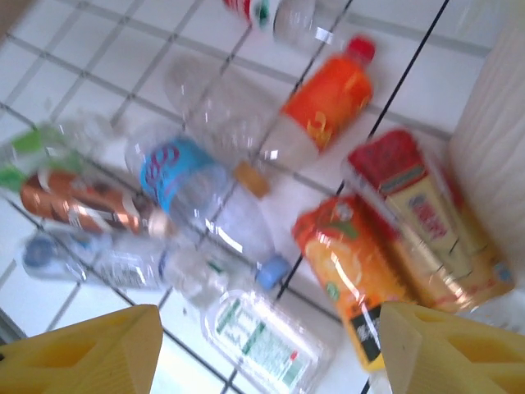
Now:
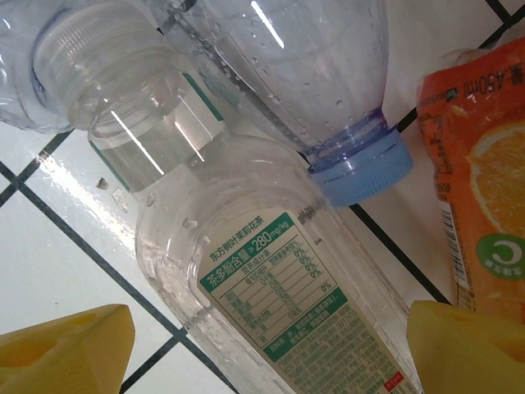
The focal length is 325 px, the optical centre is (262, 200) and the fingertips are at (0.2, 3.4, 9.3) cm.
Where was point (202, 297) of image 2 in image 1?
[218, 338]
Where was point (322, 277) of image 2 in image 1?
[255, 319]
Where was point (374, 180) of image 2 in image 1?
[274, 275]
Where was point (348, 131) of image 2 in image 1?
[262, 259]
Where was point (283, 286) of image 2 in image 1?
[242, 326]
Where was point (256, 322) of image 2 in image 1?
[236, 340]
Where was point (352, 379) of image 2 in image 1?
[276, 357]
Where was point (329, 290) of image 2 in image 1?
[258, 323]
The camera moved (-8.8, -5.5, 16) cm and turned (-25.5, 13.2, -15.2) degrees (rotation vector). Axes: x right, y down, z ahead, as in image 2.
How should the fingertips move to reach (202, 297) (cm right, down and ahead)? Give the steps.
Match in image 1: (218, 338)
Lens distortion: small
With the camera's turn undone = (218, 338) rotated by (25.5, -13.2, 15.2) degrees = (128, 165)
Shift in y = 165 - 297 = -132 px
Pixels from centre = 165 - 200 = -35 px
Depth = (focal length * move down - pixels from centre * move ahead) / shift = (325 * (-5.5) - (-35) * 16) / (-132) = (-1787.5 - (-560)) / (-132) = -1227.5 / (-132) = 9.3 cm
Right of the camera = (x - centre x) * depth / focal length = (202 - 262) * 9.3 / 325 = -1.7 cm
Down from the camera = (y - centre y) * depth / focal length = (297 - 200) * 9.3 / 325 = 2.8 cm
From the fingertips = (right, down, depth) - fingertips = (-1.7, 2.8, 9.3) - (0.2, 3.4, 9.3) = (-1.9, -0.6, 0.0) cm
Between the fingers? yes
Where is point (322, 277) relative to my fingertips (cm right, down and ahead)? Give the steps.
Match in image 1: (255, 319)
Lens distortion: small
With the camera's turn undone = (255, 319) rotated by (25.5, -13.2, 15.2) degrees = (169, 156)
Shift in x = 169 - 322 = -153 px
Pixels from centre = 169 - 262 = -93 px
Depth = (focal length * move right - pixels from centre * move ahead) / shift = (325 * (-8.8) - (-93) * 16) / (-153) = (-2860 - (-1488)) / (-153) = -1372 / (-153) = 9.0 cm
Right of the camera = (x - centre x) * depth / focal length = (322 - 262) * 9.0 / 325 = 1.7 cm
Down from the camera = (y - centre y) * depth / focal length = (277 - 200) * 9.0 / 325 = 2.1 cm
From the fingertips = (right, down, depth) - fingertips = (1.7, 2.1, 9.0) - (0.2, 3.4, 9.3) = (1.5, -1.3, -0.3) cm
Between the fingers? maybe
